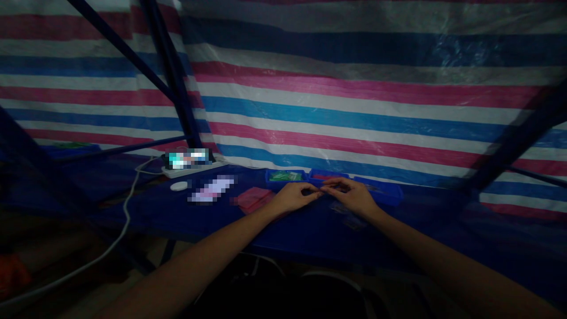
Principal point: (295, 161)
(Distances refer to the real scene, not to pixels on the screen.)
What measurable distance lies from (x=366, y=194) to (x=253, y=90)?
57.5cm

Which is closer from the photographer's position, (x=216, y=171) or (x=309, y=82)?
(x=309, y=82)

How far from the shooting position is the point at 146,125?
2.146ft

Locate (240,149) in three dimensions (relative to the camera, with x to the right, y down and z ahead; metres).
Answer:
(-0.258, -0.074, 0.678)

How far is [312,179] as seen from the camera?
50.1 centimetres

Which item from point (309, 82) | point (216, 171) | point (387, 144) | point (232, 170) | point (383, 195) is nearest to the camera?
point (383, 195)

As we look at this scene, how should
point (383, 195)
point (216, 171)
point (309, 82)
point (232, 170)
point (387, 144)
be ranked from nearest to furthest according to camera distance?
point (383, 195) < point (309, 82) < point (387, 144) < point (216, 171) < point (232, 170)

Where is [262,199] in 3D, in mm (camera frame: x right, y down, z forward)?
(-96, 147, 420)

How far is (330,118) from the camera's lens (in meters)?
0.556

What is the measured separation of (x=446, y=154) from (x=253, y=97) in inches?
29.74

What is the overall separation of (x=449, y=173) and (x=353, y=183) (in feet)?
1.644

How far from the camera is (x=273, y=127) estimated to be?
1.901ft

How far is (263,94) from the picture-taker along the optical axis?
0.526m

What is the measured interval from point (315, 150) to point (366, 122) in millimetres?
241

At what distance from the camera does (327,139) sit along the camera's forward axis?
600 millimetres

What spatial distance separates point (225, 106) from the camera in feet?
1.882

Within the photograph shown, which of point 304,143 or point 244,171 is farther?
point 244,171

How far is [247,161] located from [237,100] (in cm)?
34.7

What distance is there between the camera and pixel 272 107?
543mm

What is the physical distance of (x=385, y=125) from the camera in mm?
556

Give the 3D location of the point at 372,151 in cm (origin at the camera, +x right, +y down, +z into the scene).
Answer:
(32.1, -5.5, 60.5)

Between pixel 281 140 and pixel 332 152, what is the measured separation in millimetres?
225

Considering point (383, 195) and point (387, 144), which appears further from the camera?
point (387, 144)
